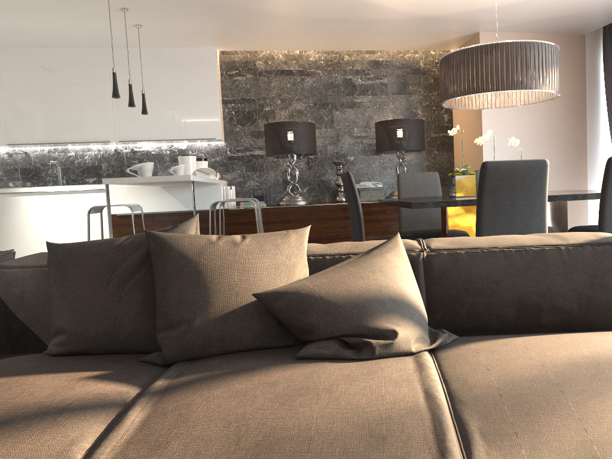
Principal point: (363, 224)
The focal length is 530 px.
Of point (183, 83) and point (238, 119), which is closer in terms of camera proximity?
point (183, 83)

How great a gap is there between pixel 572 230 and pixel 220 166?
4.13 meters

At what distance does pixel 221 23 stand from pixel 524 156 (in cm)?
354

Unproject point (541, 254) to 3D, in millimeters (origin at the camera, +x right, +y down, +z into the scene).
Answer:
(552, 95, 1638)

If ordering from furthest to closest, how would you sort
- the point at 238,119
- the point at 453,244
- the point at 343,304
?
the point at 238,119 → the point at 453,244 → the point at 343,304

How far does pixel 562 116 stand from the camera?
608 centimetres

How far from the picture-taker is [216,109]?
596 centimetres

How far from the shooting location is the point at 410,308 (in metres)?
1.40

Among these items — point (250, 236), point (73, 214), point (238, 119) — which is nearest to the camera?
point (250, 236)

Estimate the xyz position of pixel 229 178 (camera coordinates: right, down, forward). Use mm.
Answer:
(-1625, -549, 6375)

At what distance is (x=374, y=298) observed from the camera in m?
1.37

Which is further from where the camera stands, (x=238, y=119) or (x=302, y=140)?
(x=238, y=119)

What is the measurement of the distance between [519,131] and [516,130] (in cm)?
4

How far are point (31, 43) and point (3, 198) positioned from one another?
1.64 metres

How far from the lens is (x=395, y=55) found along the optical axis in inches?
260

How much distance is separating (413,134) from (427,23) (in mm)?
1238

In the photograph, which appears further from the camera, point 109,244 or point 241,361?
point 109,244

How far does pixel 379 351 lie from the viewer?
1.26 m

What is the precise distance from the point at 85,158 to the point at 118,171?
1.27 feet

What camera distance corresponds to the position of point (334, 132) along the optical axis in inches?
258

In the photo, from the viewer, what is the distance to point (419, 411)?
1.03 m

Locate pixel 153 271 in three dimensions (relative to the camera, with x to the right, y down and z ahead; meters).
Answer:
(-0.60, 0.14, 1.51)

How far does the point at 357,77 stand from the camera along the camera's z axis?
258 inches
